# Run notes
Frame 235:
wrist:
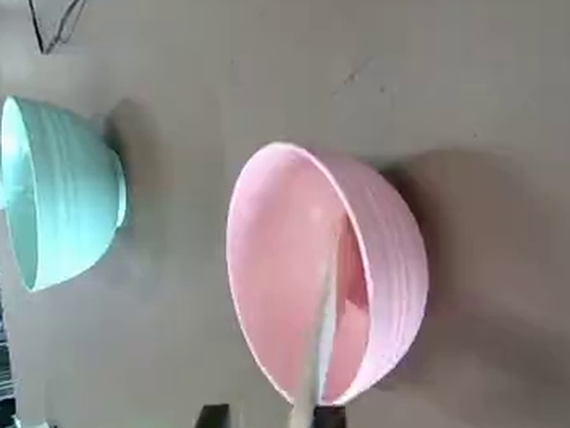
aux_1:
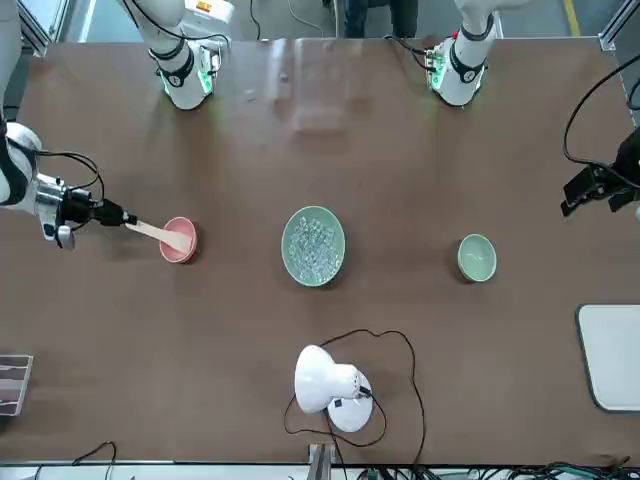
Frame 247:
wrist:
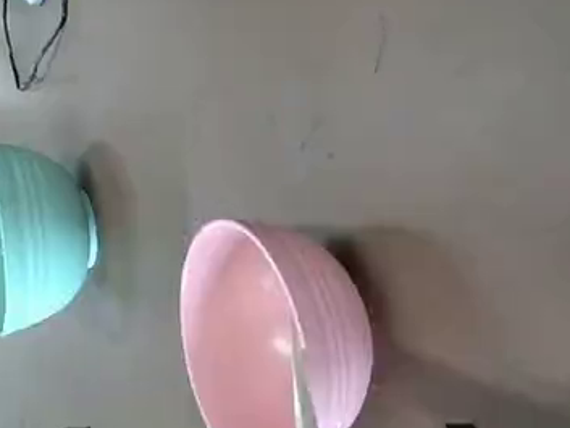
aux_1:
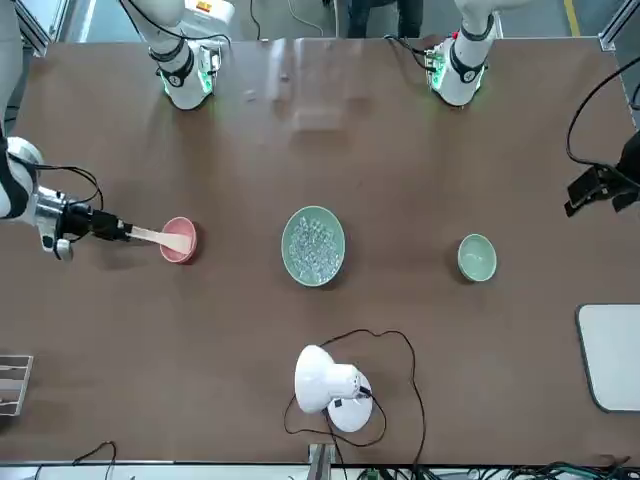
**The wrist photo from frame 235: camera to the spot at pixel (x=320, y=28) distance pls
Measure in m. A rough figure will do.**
0.33

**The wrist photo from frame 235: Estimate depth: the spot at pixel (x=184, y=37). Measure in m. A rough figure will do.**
0.49

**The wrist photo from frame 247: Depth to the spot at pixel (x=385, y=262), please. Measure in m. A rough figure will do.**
0.28

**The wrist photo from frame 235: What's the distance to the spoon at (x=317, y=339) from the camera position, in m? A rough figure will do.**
0.24

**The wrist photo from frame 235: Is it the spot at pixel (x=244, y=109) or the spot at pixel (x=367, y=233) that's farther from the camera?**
spot at pixel (x=244, y=109)

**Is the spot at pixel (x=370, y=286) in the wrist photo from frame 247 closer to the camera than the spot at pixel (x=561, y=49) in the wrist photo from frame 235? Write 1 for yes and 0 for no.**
0

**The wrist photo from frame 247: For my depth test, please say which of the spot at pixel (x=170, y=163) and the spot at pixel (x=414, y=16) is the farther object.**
spot at pixel (x=170, y=163)

